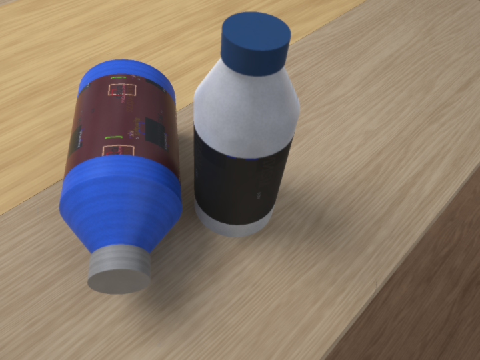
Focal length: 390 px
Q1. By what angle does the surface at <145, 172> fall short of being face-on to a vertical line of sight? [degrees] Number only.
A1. 28

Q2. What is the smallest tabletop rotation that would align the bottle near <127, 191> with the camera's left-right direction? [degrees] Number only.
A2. 82

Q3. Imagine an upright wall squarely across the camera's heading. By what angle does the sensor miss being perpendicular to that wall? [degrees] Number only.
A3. 38

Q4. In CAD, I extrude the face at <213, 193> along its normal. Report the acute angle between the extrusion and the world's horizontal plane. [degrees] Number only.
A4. 0

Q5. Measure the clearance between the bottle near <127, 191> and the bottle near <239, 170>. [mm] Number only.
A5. 8

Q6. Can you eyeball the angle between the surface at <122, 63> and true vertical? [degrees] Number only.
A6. 90

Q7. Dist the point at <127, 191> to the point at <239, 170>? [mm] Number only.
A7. 57

